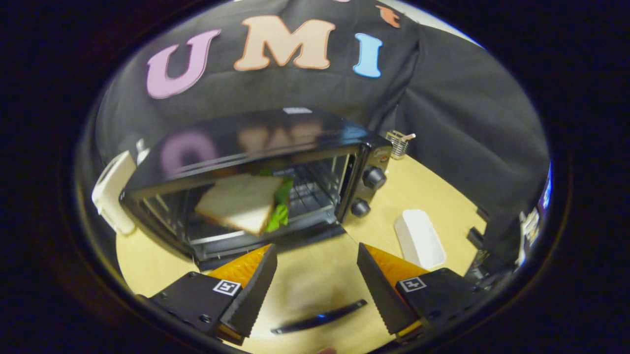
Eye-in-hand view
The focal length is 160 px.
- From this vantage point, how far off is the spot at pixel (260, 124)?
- ~7.5 inches
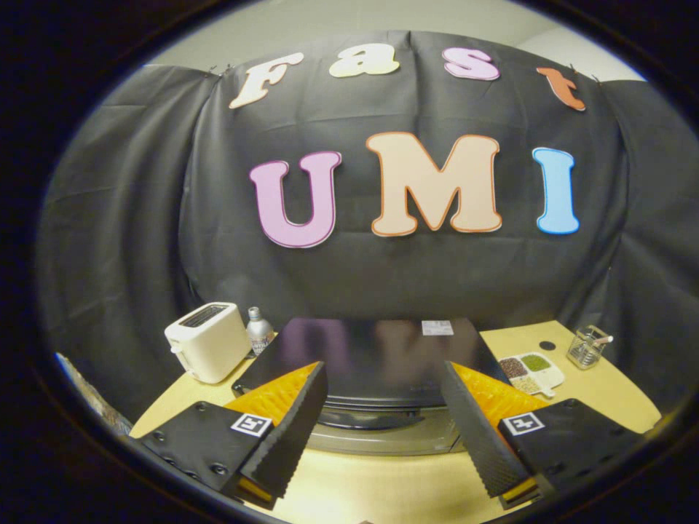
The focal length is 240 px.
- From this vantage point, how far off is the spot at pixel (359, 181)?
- ~23.0 inches
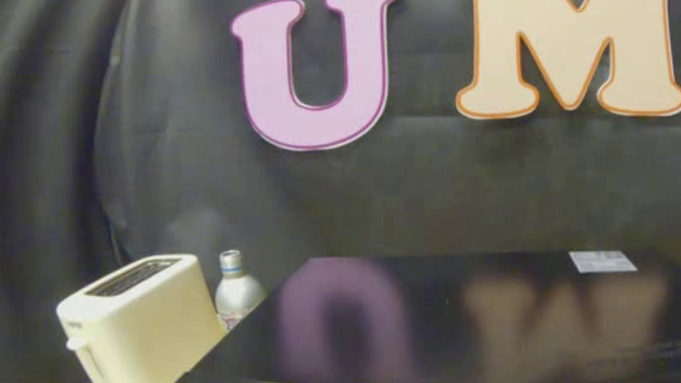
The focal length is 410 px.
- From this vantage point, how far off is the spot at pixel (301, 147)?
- ~25.6 inches
